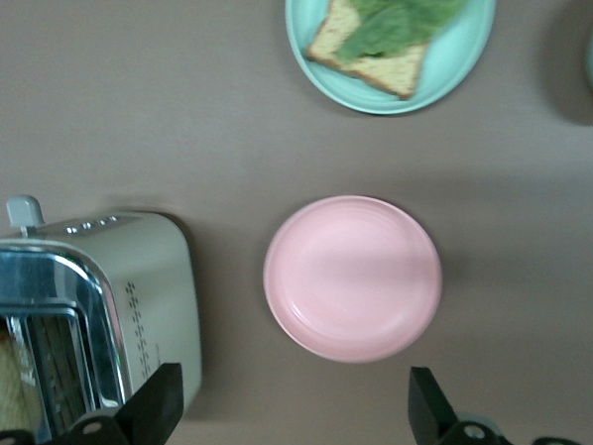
**If the photo were rotated a quarter turn counterclockwise, would the light blue plate seen at 454,50 end up nearer the bottom or top?**
top

**If the image is split into two equal columns numbered 0 and 1 from the left, which holds the light blue plate seen at 454,50, column 1 or column 0?**
column 1

